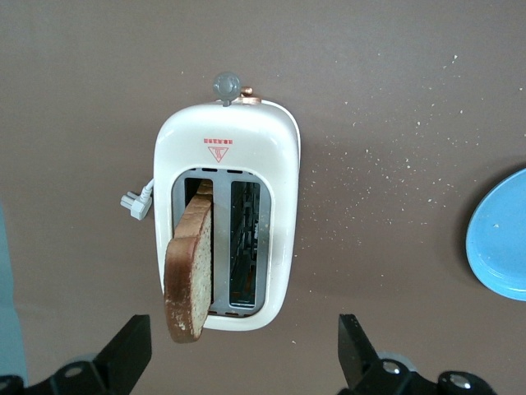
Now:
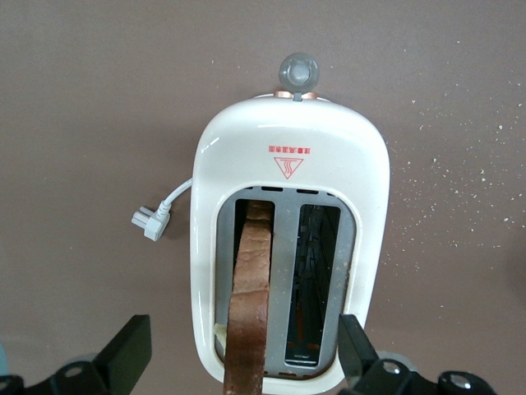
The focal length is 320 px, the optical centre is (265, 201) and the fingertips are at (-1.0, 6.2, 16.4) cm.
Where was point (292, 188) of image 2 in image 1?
[224, 169]
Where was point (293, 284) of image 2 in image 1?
[240, 247]
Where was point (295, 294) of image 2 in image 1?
[245, 257]
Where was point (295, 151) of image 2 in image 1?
[222, 142]
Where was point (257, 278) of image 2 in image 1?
[191, 229]
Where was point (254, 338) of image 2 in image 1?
[182, 264]
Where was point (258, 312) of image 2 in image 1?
[187, 248]
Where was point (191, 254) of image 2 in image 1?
[155, 221]
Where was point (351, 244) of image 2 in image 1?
[269, 211]
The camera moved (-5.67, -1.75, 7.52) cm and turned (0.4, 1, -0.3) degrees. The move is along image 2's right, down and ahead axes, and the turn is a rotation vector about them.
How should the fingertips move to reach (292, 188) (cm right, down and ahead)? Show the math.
In image 1: (224, 169)
Lens distortion: small
Without the rotation = (224, 169) rotated by (-0.4, -1, 0.3) degrees = (219, 171)
Shift in x = 219 − 292 = -73 px
Pixels from centre = 219 − 265 = -46 px
Depth = (focal length × move right − pixels from centre × move ahead) / shift = (320 × (-5.67) − (-46) × 7.52) / (-73) = (-1814.4 − (-345.92)) / (-73) = -1468.48 / (-73) = 20.1 cm
Right of the camera = (x − centre x) × depth / focal length = (292 − 265) × 20.1 / 320 = 1.7 cm
Down from the camera = (y − centre y) × depth / focal length = (188 − 201) × 20.1 / 320 = -0.8 cm
Offset = (right, down, depth) − fingertips = (1.7, -0.8, 20.1) − (-1.0, 6.2, 16.4) = (2.7, -7.0, 3.7) cm
If I closed now, would that point be between the fingertips? no
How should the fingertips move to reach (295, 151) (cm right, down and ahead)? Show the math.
In image 1: (222, 142)
Lens distortion: small
Without the rotation = (222, 142) rotated by (-0.4, -1, 0.3) degrees = (217, 144)
Shift in x = 217 − 295 = -78 px
Pixels from centre = 217 − 265 = -48 px
Depth = (focal length × move right − pixels from centre × move ahead) / shift = (320 × (-5.67) − (-48) × 7.52) / (-78) = (-1814.4 − (-360.96)) / (-78) = -1453.44 / (-78) = 18.6 cm
Right of the camera = (x − centre x) × depth / focal length = (295 − 265) × 18.6 / 320 = 1.7 cm
Down from the camera = (y − centre y) × depth / focal length = (151 − 201) × 18.6 / 320 = -2.9 cm
Offset = (right, down, depth) − fingertips = (1.7, -2.9, 18.6) − (-1.0, 6.2, 16.4) = (2.7, -9.1, 2.2) cm
If I closed now, would that point be between the fingertips? no
